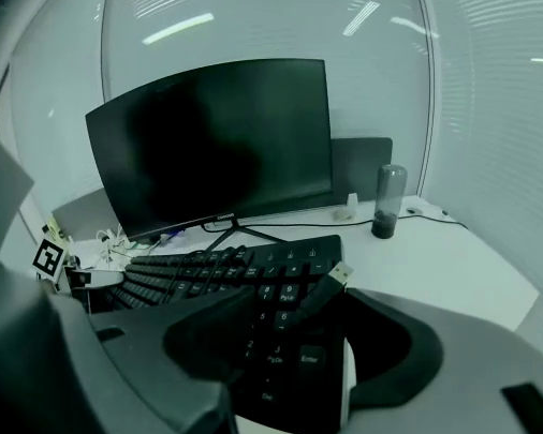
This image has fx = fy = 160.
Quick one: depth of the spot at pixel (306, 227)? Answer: 503 millimeters
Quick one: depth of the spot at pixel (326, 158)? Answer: 403 millimeters
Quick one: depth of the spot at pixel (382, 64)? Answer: 332 millimeters
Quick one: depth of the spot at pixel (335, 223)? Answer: 496 millimeters
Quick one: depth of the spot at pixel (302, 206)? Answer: 575 millimeters
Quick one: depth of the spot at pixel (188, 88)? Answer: 282 millimeters
